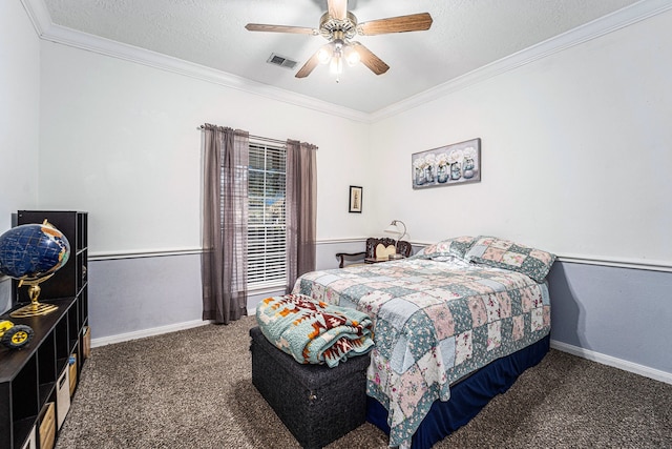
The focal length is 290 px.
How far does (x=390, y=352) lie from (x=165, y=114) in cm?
313

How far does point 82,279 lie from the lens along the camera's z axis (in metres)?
2.35

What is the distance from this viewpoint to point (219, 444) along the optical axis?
1.55m

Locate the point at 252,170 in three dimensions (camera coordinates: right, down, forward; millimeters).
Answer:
(-1033, -662, 3594)

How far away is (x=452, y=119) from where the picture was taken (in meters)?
3.59

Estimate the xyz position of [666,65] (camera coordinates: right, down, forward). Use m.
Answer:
(2.49, -1.19, 2.19)

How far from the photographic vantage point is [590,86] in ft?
8.29

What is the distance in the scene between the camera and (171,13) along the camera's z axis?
236 cm

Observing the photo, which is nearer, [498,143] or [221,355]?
[221,355]

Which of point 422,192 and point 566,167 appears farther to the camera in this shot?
point 422,192

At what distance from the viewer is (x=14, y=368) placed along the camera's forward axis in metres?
1.06

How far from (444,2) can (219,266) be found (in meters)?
3.20

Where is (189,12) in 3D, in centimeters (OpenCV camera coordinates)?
(-118, -171, 235)

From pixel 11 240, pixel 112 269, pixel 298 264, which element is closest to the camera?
pixel 11 240

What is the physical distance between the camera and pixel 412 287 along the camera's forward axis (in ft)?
6.63

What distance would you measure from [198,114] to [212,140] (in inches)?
12.9

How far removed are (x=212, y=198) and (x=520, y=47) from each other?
3.48 metres

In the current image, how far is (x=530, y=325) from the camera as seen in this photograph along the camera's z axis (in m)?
2.28

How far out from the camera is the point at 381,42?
269cm

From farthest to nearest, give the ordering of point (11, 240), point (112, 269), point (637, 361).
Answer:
point (112, 269) → point (637, 361) → point (11, 240)

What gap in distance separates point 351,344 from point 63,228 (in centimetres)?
213

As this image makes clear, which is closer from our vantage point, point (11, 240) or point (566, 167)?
point (11, 240)

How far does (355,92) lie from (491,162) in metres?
1.90
